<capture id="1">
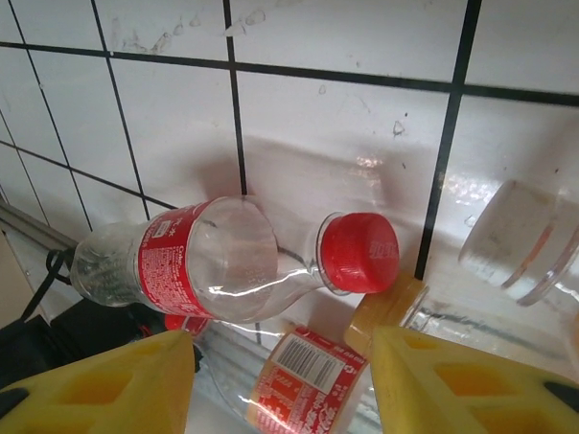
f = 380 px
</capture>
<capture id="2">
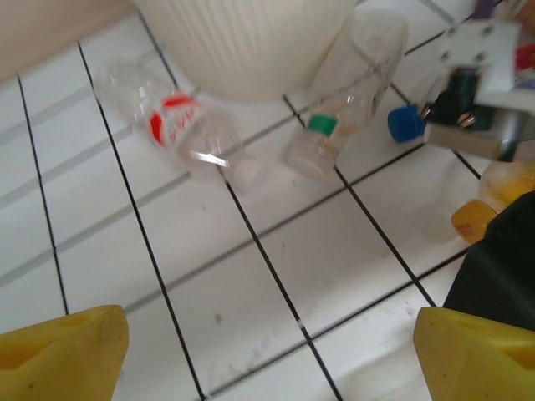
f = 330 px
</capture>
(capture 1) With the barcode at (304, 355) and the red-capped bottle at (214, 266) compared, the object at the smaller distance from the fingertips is the red-capped bottle.
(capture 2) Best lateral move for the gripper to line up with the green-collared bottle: right.
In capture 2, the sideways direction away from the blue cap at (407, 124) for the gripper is left.
